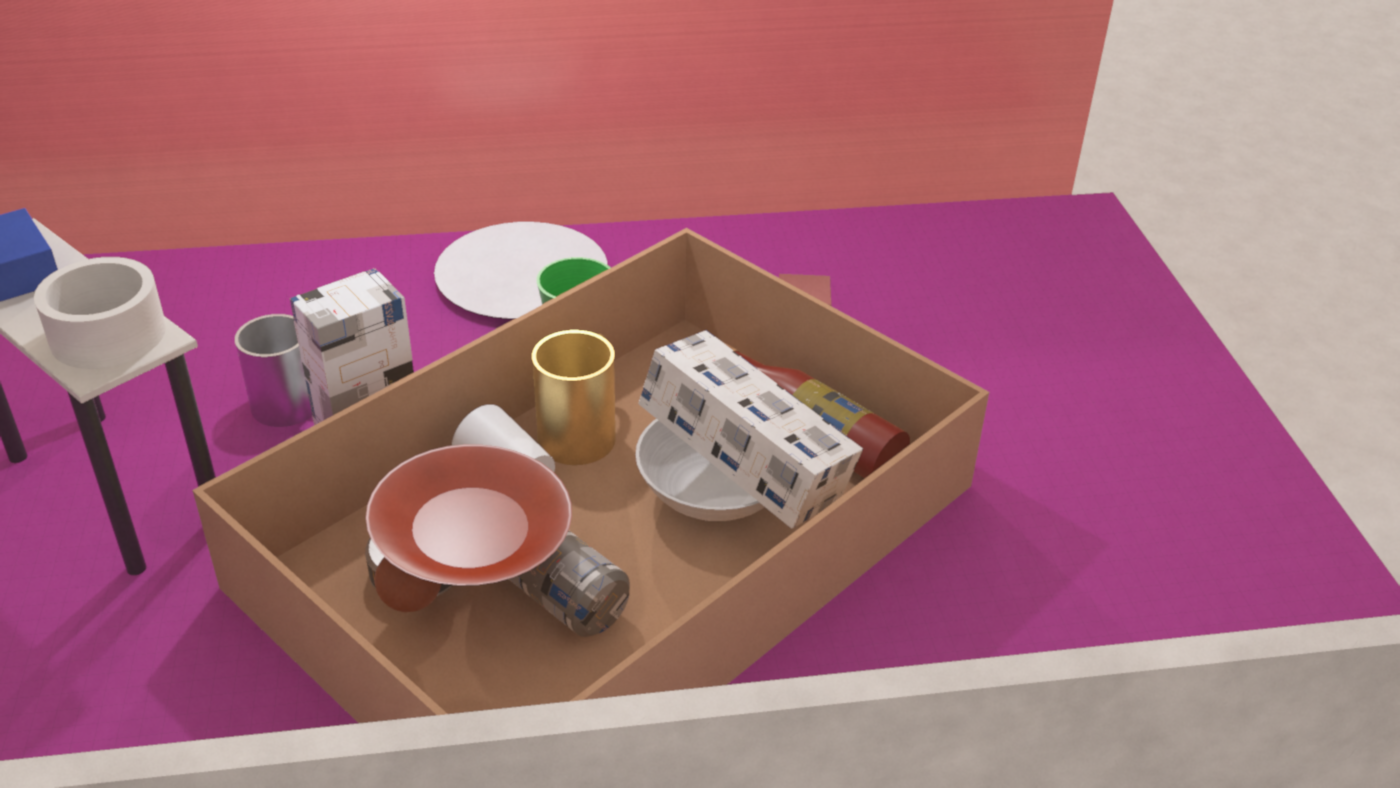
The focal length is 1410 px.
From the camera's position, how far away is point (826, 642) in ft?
4.078

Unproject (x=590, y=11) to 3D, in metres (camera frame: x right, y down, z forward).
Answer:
(-0.135, -0.472, 1.743)

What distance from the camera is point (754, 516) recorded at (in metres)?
1.361

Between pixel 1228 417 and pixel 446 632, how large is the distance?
0.846 m

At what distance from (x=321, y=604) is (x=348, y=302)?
1.097 feet

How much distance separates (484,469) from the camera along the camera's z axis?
4.180 feet

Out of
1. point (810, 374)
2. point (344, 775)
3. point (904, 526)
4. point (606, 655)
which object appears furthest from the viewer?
point (810, 374)

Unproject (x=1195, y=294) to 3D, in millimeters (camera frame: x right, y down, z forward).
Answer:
(1166, -234, 3323)

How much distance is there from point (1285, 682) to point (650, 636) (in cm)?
57.9

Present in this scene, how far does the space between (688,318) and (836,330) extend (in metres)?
0.228

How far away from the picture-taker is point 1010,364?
1.563m

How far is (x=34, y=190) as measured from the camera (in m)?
1.781

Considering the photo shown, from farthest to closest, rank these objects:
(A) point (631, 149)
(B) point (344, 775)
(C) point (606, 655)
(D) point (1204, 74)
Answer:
(D) point (1204, 74) → (A) point (631, 149) → (C) point (606, 655) → (B) point (344, 775)

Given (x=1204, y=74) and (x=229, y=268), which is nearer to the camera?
(x=229, y=268)

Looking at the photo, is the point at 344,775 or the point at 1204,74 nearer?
the point at 344,775

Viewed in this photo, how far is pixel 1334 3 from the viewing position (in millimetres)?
4666

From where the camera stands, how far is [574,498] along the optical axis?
1.375m

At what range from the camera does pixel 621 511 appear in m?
1.362

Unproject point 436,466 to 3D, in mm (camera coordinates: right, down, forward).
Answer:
(-236, 65, 1267)

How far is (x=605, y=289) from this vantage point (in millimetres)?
1479

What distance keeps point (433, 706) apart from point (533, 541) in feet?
0.709

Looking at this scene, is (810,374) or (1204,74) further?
(1204,74)

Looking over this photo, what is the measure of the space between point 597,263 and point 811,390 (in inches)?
11.49
